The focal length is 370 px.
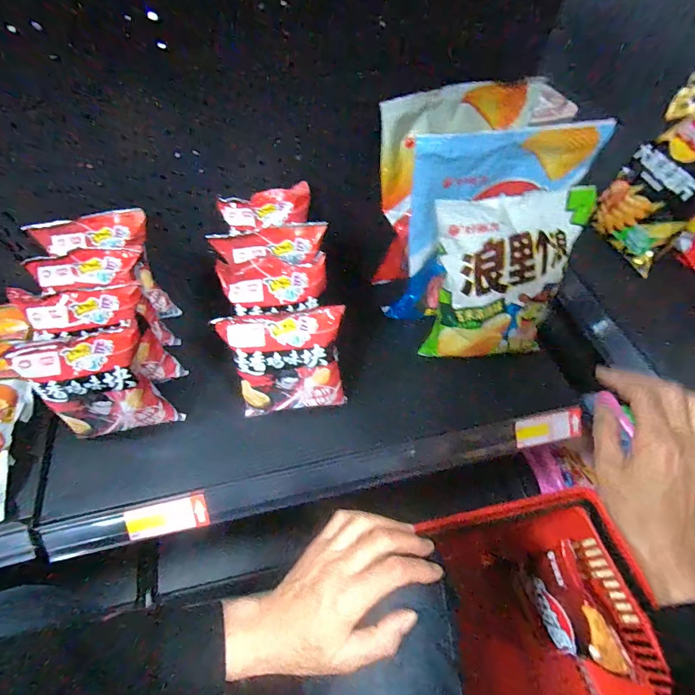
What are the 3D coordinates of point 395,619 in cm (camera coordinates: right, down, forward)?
(3.6, 20.9, 27.7)

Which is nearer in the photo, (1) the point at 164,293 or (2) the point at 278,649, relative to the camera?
(2) the point at 278,649

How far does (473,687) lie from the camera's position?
649 millimetres

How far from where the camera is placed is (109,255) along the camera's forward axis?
1.408 feet

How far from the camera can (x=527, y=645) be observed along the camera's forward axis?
664 mm

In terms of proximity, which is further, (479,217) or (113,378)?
(479,217)

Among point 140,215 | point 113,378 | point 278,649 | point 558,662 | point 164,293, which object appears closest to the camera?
point 278,649

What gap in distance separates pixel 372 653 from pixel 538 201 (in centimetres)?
45.2

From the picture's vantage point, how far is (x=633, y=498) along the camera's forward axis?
0.31 meters

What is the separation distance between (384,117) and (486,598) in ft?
2.74

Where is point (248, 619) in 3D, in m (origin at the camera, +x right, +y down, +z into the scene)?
(-0.083, 0.227, 0.294)

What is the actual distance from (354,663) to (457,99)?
589mm

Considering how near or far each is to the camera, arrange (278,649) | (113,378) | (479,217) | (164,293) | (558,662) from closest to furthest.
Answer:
(278,649)
(113,378)
(479,217)
(164,293)
(558,662)

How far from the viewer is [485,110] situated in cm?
49.3

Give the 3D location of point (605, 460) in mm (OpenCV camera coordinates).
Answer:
(226, 100, 334)

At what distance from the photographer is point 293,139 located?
2.067 ft

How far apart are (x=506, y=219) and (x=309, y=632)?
43.2cm

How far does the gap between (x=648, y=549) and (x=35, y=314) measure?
0.61m

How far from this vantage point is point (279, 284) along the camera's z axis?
1.373ft

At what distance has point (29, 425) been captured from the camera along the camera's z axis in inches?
17.25

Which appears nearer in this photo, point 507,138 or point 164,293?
point 507,138

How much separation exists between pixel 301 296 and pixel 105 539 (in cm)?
36.9

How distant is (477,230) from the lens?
0.41m
